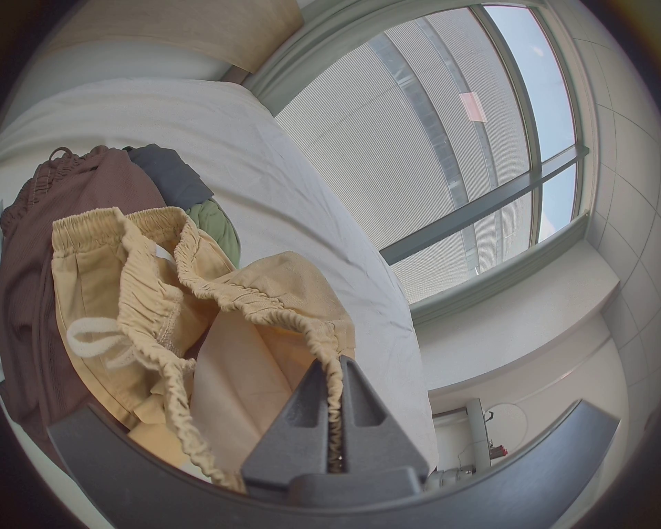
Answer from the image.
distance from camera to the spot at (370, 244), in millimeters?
1231 mm.
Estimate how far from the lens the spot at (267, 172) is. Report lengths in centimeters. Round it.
49 cm.
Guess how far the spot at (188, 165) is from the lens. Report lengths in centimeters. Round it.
21 cm.
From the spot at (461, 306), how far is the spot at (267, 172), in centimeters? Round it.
215 cm.
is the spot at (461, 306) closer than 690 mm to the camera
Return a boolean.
False
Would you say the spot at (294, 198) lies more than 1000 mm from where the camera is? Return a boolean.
False
